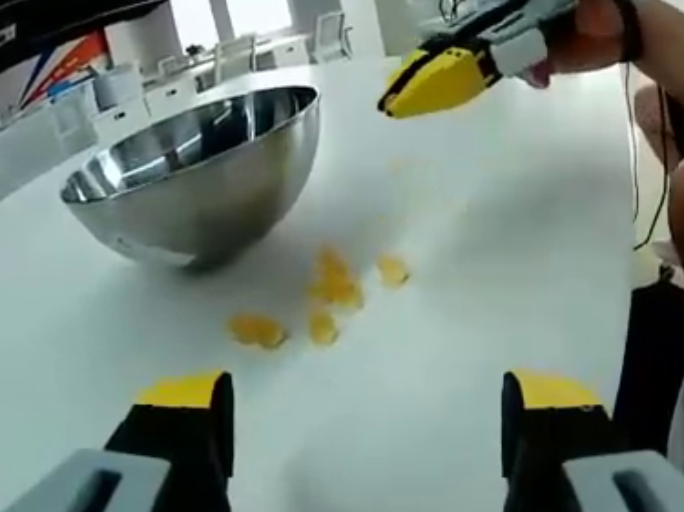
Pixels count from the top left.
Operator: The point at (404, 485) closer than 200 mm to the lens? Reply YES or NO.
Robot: YES
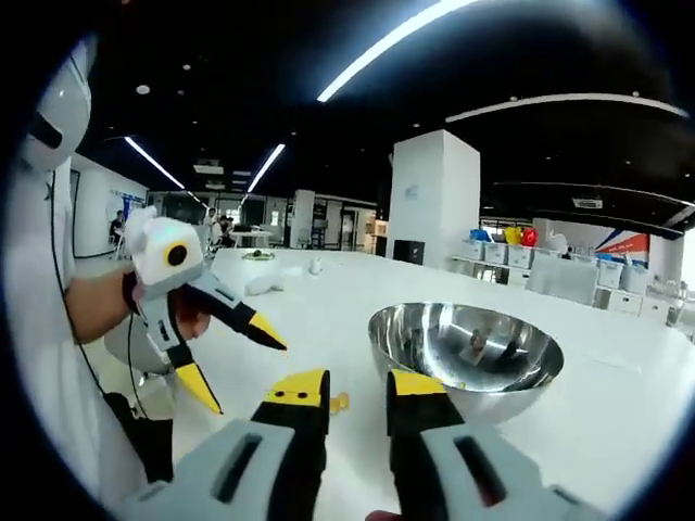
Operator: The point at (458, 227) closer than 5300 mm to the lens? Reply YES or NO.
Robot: YES
